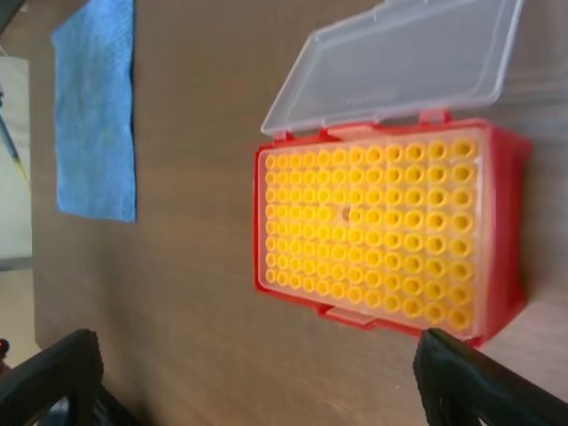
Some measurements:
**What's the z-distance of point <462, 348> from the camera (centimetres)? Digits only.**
8.6

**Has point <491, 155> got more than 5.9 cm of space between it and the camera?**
yes

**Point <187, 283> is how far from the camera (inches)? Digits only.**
15.0

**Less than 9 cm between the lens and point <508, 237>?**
no

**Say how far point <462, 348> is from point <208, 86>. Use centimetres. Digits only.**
31.7

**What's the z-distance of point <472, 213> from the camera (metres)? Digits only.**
0.147

